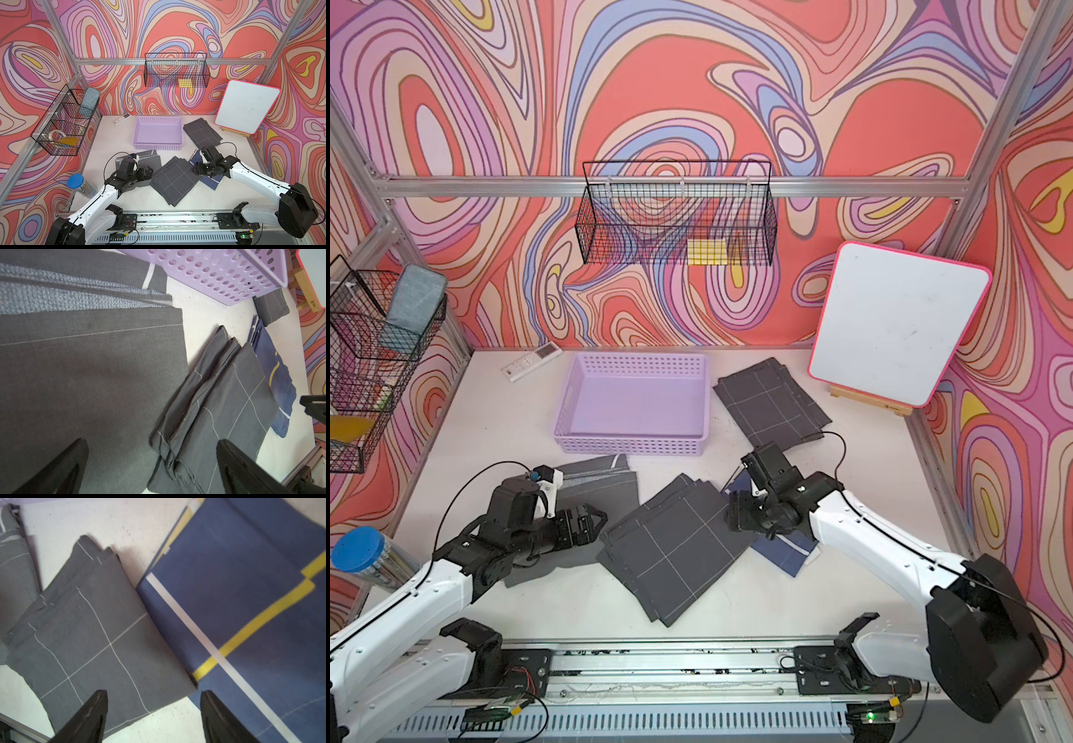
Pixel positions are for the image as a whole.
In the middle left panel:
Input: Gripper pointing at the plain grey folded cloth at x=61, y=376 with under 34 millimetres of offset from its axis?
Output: No
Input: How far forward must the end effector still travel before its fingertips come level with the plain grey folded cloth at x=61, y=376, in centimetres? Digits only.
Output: 3.9
